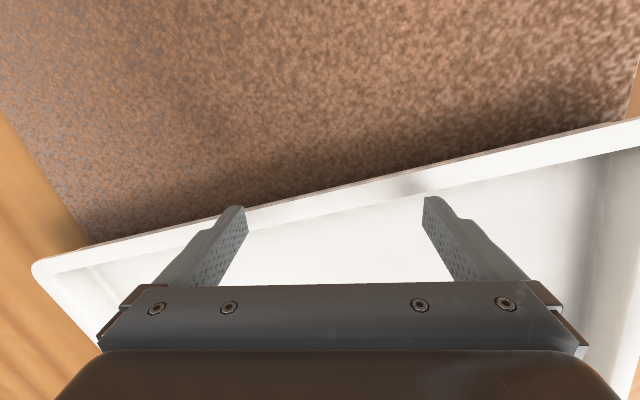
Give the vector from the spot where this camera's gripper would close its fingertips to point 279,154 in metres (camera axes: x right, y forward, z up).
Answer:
(-0.039, 0.038, 0.045)

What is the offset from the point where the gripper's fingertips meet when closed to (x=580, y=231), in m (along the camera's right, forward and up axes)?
(0.191, 0.034, -0.015)

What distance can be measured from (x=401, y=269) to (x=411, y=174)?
0.346 feet

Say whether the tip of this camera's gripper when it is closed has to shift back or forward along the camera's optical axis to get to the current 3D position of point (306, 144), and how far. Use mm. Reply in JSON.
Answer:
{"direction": "forward", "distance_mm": 33}

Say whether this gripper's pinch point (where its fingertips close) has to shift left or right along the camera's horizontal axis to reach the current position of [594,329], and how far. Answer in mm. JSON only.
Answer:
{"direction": "right", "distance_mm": 228}

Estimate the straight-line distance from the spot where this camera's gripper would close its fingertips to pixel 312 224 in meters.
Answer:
0.058

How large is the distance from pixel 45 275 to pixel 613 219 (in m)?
0.454

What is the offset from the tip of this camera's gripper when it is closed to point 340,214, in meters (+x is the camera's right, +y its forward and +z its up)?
(0.009, 0.048, -0.002)

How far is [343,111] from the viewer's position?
183 millimetres

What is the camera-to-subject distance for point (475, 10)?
0.152 m

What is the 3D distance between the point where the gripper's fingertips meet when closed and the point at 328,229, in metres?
0.058

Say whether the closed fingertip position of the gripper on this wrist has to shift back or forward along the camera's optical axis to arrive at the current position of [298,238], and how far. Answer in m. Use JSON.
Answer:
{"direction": "forward", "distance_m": 0.062}

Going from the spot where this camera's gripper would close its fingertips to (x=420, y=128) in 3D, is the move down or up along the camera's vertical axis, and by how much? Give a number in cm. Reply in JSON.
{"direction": "up", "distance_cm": 6.0}

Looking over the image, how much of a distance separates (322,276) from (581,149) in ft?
0.654

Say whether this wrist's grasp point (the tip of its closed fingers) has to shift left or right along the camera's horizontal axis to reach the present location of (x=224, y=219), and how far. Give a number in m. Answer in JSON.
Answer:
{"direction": "left", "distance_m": 0.062}

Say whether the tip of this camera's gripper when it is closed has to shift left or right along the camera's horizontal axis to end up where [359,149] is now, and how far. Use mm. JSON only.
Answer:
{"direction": "right", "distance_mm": 22}

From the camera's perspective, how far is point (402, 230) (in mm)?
212

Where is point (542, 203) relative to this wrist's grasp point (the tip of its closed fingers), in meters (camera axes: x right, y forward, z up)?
(0.157, 0.028, 0.007)

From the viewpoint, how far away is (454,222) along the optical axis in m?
0.123

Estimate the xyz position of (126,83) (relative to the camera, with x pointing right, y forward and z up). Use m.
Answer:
(-0.142, 0.190, 0.085)
